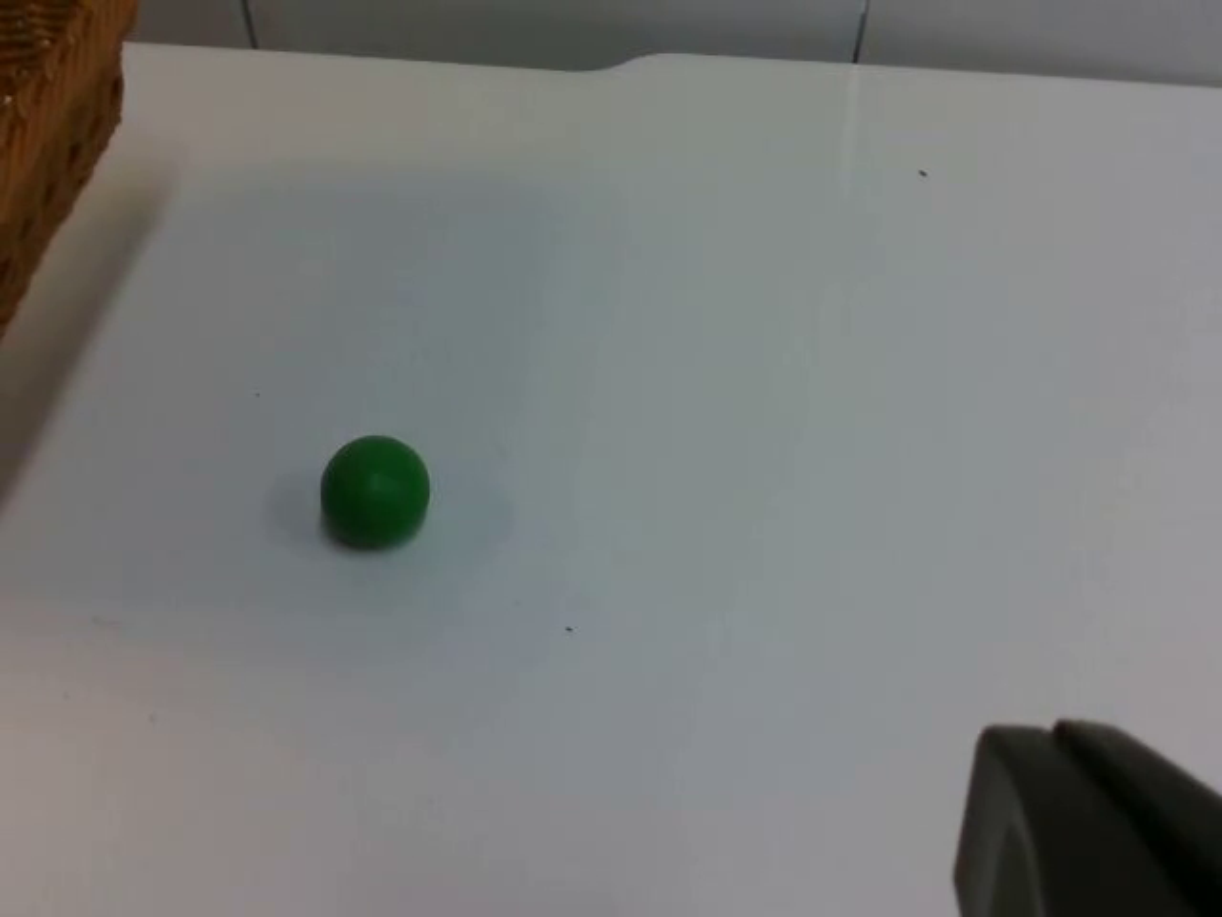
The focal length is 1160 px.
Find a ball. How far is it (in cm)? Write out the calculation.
Pixel: (375, 491)
Edges: (375, 436), (375, 549)
Size in pixels = 549 − 436 = 113 px
Real size ≈ 4.5 cm
Depth = focal length × real size / size in pixels = 1160 × 4.5 / 113 = 46.2 cm
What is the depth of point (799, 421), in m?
0.53
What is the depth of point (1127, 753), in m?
0.11
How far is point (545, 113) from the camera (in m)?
0.69
